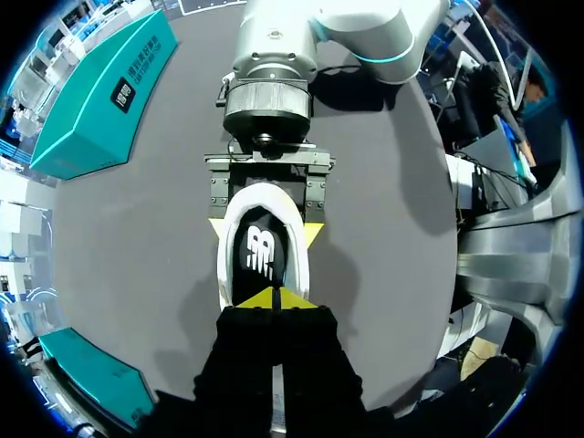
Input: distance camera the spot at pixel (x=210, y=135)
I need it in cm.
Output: Roughly 26.1 cm.
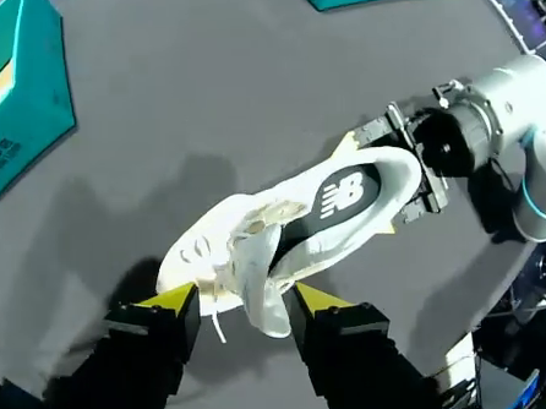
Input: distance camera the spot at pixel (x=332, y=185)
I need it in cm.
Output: Roughly 27.0 cm.
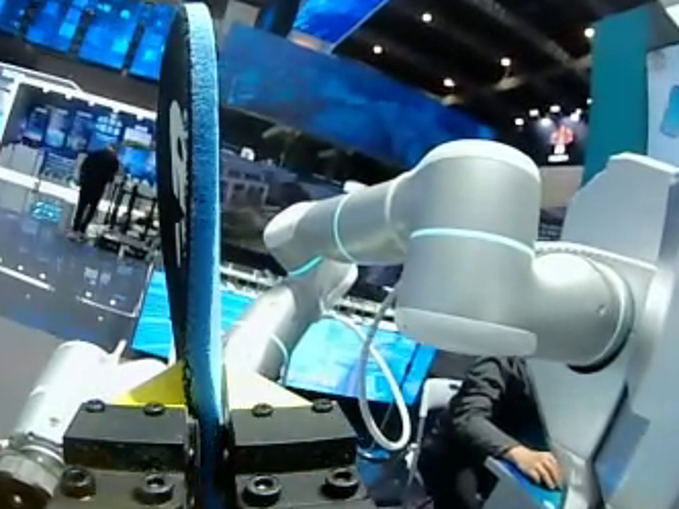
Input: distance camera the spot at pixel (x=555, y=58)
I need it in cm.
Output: Roughly 569.8 cm.
